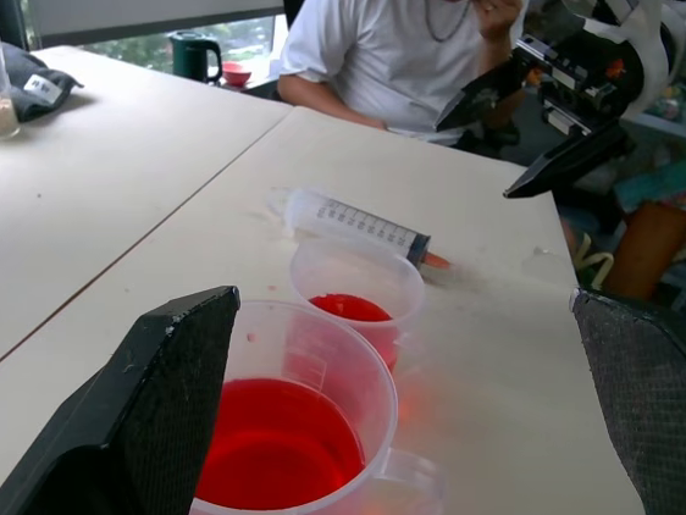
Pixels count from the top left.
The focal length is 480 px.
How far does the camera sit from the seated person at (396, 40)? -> Approx. 0.963 m
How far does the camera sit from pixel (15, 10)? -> Approx. 0.898 m
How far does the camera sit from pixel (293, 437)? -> Approx. 0.234 m
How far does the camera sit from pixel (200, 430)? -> Approx. 0.078 m
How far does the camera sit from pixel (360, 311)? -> Approx. 0.297 m
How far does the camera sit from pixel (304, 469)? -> Approx. 0.230 m
